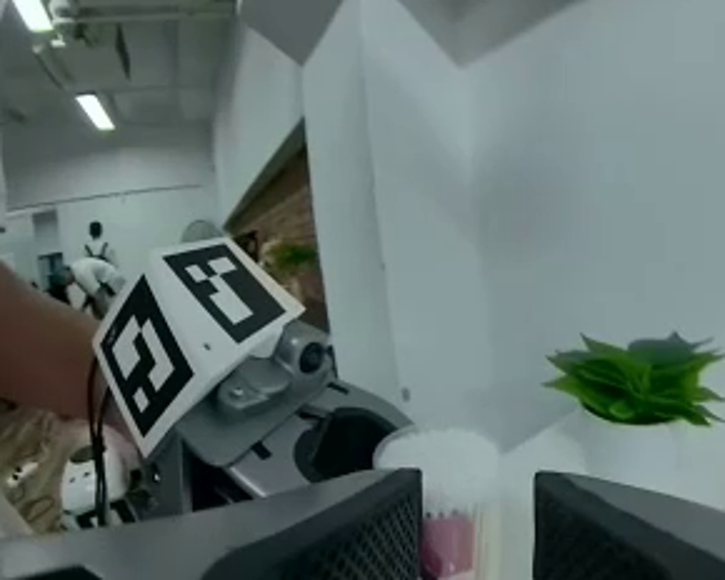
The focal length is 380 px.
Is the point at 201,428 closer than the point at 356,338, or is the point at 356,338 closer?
the point at 201,428

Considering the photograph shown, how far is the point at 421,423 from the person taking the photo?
0.675m

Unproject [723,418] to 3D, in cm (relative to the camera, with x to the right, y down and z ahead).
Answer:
(41.0, 15.8, 29.7)

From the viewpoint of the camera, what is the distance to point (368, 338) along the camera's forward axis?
77.1 centimetres

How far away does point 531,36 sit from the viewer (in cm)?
48.2

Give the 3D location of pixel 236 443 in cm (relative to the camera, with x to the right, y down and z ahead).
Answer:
(-5.4, 6.2, 15.5)

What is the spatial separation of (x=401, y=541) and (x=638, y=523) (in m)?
0.065

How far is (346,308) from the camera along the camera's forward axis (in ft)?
2.881

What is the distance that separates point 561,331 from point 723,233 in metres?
0.287

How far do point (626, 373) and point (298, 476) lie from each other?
26.7 centimetres

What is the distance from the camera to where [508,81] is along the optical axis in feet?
1.778

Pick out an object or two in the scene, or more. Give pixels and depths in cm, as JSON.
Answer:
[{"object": "container", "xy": [453, 516], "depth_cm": 13.3}]

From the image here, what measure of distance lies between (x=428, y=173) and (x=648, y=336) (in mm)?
445

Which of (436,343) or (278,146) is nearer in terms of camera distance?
(436,343)

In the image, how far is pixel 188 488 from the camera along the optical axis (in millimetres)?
151

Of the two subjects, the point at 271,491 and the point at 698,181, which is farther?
the point at 698,181

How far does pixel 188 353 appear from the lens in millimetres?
145

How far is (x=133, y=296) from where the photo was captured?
162 mm
